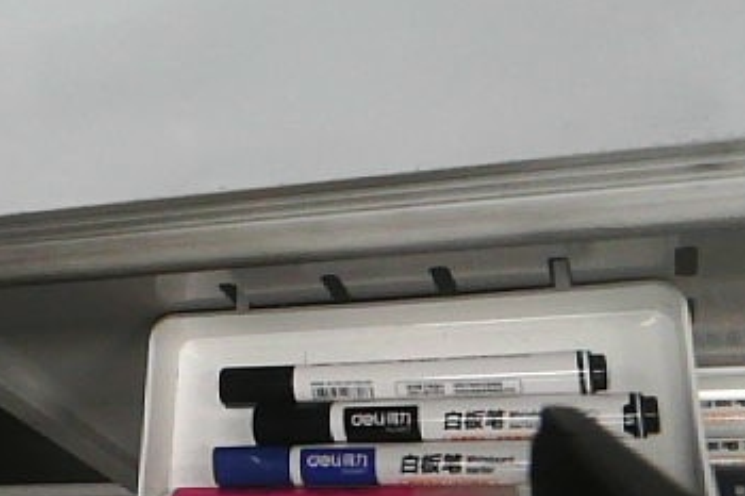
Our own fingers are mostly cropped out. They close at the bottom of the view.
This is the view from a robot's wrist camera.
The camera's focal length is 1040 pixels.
<question>How far apart are the jaw tips and the marker near (575,371)? Report lengths in millimeters. Reply in plain English.</question>
<answer>The Euclidean distance from the gripper fingertips to the marker near (575,371) is 282 mm.</answer>
